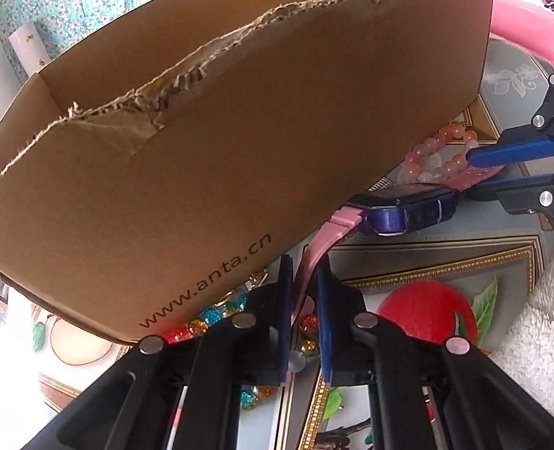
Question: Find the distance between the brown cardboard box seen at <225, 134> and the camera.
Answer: 8.8 centimeters.

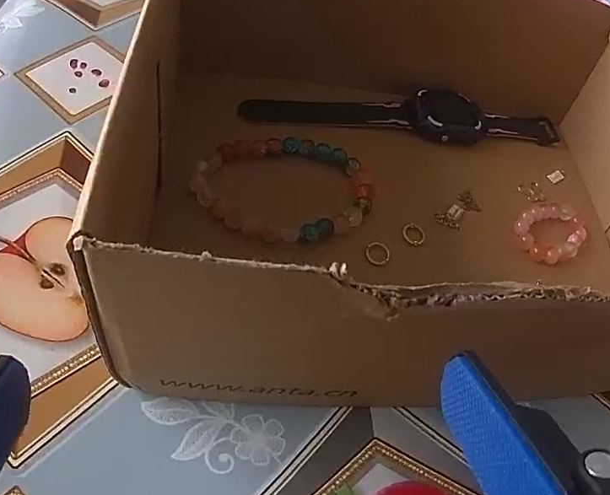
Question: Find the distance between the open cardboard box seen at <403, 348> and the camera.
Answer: 15.7 centimeters.

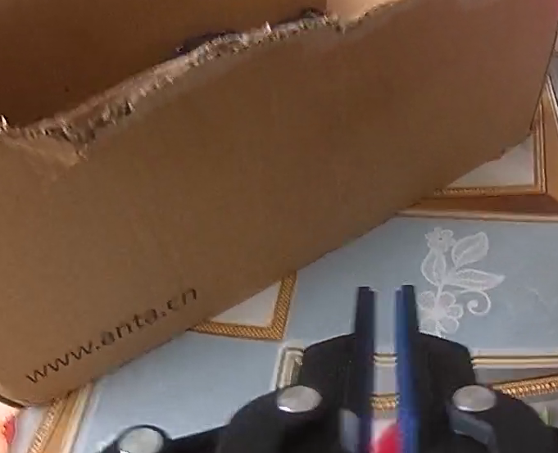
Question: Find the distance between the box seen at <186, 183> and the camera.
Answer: 15.3 centimeters.

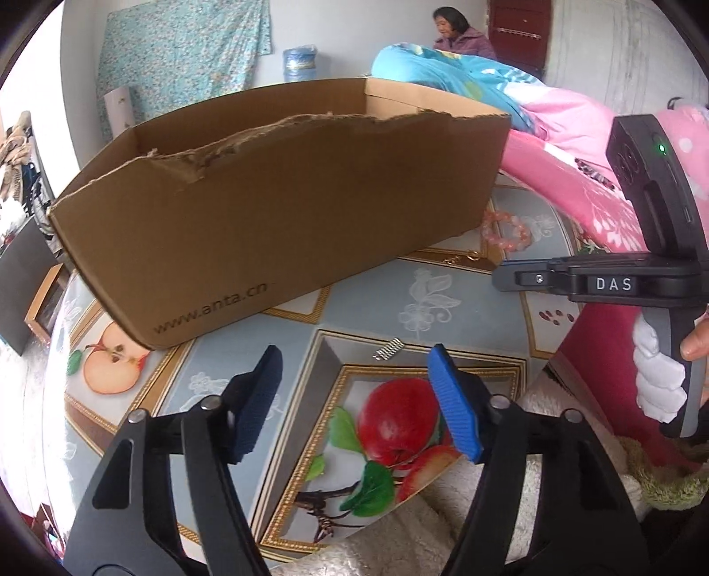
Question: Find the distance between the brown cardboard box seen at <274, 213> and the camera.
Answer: 12.5 centimeters.

